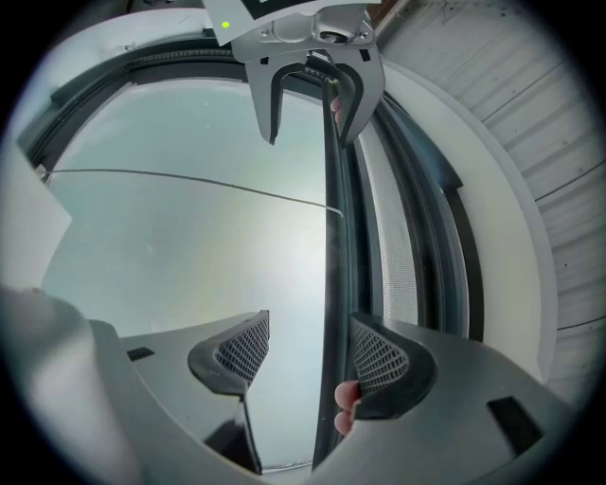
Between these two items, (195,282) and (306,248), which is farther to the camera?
(306,248)

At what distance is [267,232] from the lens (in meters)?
0.164

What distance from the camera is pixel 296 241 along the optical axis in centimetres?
17.5

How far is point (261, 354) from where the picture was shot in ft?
0.300

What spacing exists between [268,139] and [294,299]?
18.1cm

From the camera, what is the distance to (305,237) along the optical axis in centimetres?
18.0

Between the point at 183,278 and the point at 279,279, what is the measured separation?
0.104m

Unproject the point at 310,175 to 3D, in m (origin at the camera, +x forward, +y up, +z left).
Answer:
(0.210, 0.103, -0.008)

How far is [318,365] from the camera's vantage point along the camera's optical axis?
0.142m

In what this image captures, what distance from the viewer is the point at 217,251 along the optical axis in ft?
0.454

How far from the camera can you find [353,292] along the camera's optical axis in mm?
105

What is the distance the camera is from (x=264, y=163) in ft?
0.613

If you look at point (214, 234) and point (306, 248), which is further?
point (306, 248)

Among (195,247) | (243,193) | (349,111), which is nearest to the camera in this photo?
(349,111)

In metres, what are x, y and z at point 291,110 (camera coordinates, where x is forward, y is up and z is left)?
(0.246, 0.287, 0.030)

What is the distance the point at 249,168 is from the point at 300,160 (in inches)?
3.28

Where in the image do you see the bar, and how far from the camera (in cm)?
(333, 238), 11.5 cm

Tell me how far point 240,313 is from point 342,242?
123mm
